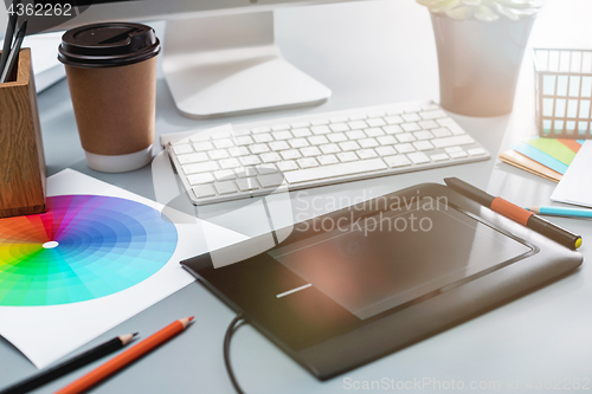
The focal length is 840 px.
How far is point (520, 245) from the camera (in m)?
0.59
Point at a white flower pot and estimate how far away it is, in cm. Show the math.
Pixel: (480, 63)
Endpoints: (470, 115), (487, 23)
Size in pixels = sqrt((487 - 470)^2 + (115 - 23)^2) = 94 px
Real size: about 8.8 cm
Depth = focal length * real size / size in pixels = 840 * 8.8 / 94 = 78.6 cm
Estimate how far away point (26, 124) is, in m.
0.61
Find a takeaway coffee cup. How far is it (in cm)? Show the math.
Pixel: (113, 91)
Endpoints: (107, 23), (121, 172)
Size in pixels = sqrt((121 - 107)^2 + (172 - 23)^2) = 150 px
Real size: about 11.8 cm
Depth = focal length * real size / size in pixels = 840 * 11.8 / 150 = 66.1 cm
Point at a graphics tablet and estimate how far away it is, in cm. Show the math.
Pixel: (380, 276)
Endpoints: (224, 301), (579, 254)
Size in pixels = sqrt((579 - 224)^2 + (301 - 254)^2) = 358 px
Real size: about 24.0 cm
Depth = focal length * real size / size in pixels = 840 * 24.0 / 358 = 56.3 cm
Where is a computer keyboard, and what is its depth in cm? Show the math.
Pixel: (317, 149)
Endpoints: (175, 166), (469, 135)
Size in pixels = sqrt((469 - 175)^2 + (166 - 135)^2) = 296 px
Real size: about 24.8 cm
Depth = focal length * real size / size in pixels = 840 * 24.8 / 296 = 70.4 cm
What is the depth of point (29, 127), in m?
0.61
